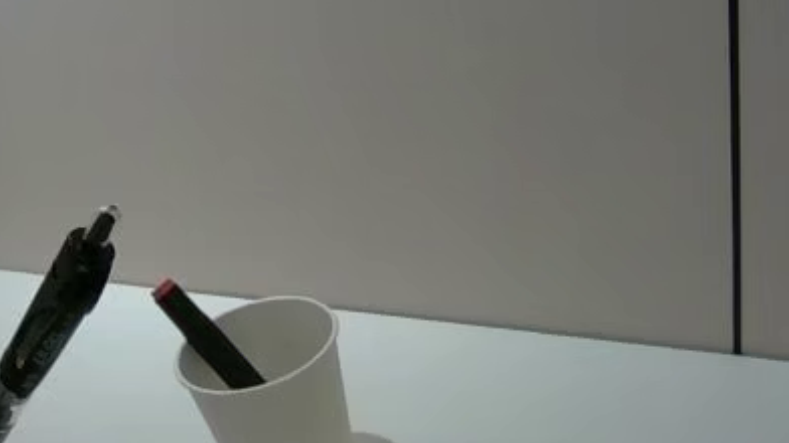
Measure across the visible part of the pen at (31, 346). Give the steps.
Physical size: about 1.1 cm
Edges: (13, 336), (55, 360)
Size in pixels = sqrt((55 - 13)^2 + (360 - 336)^2) = 48 px
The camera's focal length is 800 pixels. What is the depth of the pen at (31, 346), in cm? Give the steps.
Distance = focal length * physical size / size in pixels = 800 * 1.1 / 48 = 18.3 cm
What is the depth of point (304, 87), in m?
0.56
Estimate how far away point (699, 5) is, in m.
0.39
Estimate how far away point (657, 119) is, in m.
0.43
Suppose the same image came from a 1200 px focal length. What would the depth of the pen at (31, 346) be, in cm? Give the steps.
Distance = focal length * physical size / size in pixels = 1200 * 1.1 / 48 = 27.5 cm
